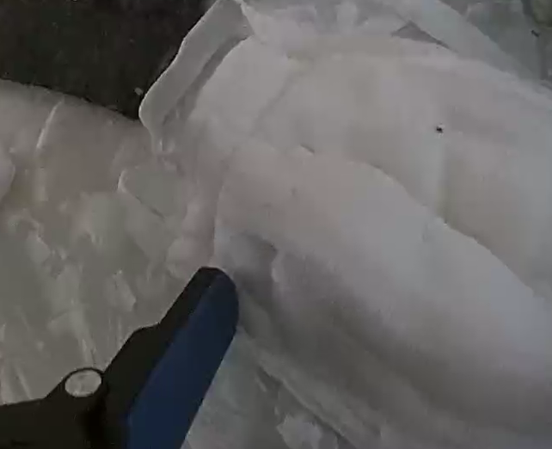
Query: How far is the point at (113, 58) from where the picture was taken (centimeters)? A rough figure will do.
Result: 14 centimeters
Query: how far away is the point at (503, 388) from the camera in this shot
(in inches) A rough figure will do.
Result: 3 inches
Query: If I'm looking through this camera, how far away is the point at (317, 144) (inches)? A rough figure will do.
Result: 4 inches
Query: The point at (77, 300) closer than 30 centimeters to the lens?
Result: yes
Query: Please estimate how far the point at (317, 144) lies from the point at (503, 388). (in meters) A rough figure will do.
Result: 0.06 meters
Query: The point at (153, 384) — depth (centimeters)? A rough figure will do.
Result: 8 centimeters
